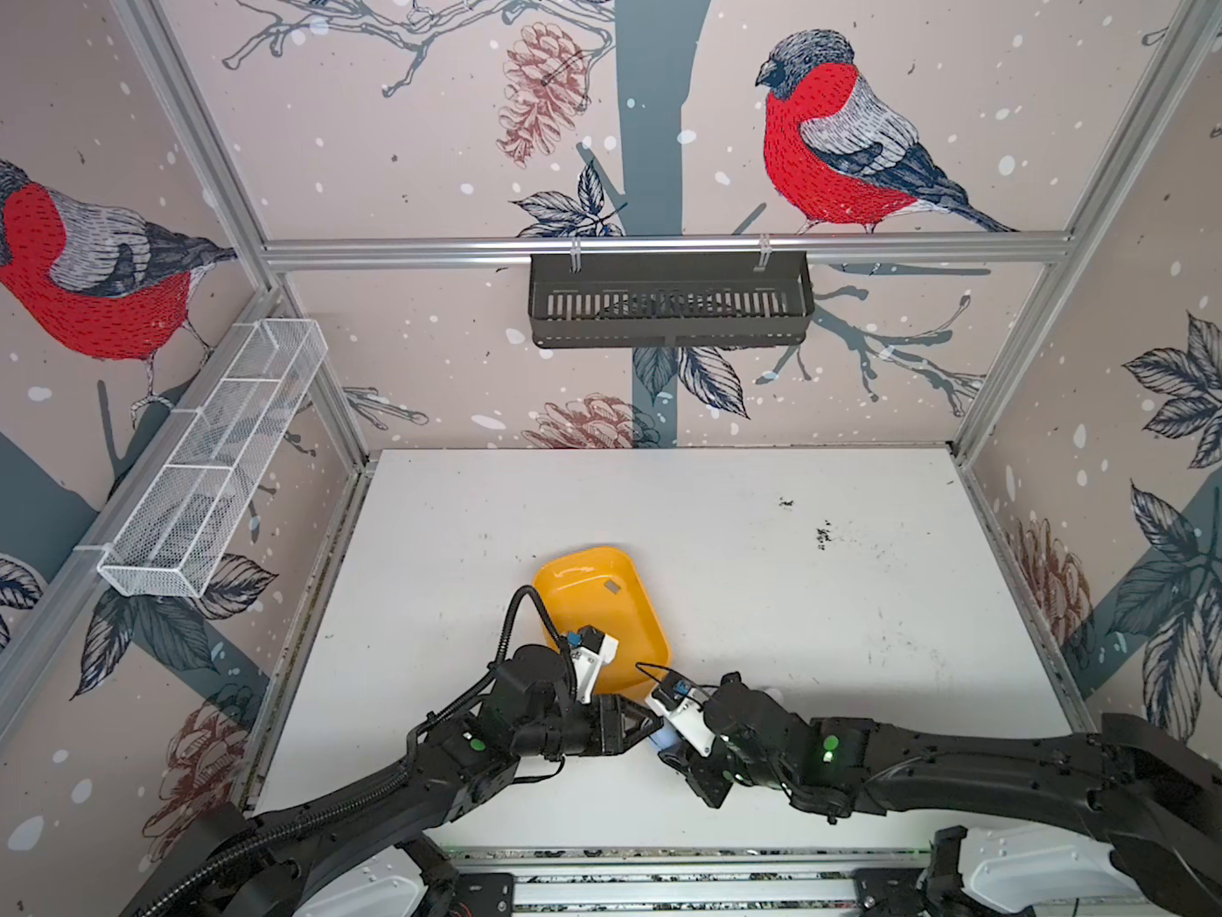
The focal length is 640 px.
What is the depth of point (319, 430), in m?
1.173
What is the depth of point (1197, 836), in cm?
42.6
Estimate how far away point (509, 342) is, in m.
1.099
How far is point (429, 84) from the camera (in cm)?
80.9
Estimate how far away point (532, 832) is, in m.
0.823
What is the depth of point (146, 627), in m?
0.752
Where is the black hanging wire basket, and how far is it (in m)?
(667, 300), 1.058 m
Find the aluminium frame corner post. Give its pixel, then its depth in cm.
(184, 100), 77.7 cm
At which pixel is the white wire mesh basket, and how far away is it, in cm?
(173, 527), 72.6 cm
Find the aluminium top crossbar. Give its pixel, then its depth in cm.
(247, 251), 92.6 cm
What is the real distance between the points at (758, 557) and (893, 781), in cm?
56.0
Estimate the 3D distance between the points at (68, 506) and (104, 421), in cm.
9.9
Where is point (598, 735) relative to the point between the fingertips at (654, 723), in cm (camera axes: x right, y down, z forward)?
-6.5, -1.5, -8.4
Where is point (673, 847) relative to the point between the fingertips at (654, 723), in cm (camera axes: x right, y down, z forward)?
2.4, 16.7, 2.5
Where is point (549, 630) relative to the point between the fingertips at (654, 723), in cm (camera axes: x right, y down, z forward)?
-12.8, -11.8, -1.8
